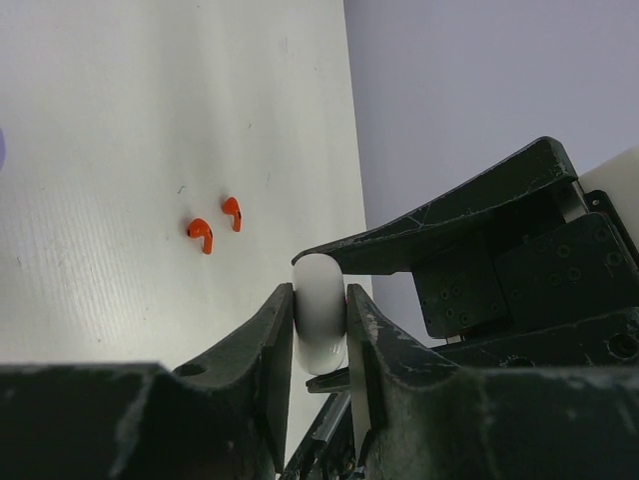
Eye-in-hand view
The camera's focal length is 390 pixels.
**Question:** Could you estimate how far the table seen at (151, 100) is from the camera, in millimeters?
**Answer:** 264

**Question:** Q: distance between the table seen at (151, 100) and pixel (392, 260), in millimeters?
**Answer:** 198

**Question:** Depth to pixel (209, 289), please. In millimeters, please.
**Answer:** 314

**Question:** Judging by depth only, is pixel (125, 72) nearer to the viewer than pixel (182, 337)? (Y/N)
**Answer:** Y

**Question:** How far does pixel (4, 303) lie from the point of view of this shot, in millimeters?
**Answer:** 176

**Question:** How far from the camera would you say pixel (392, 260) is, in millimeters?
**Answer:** 193

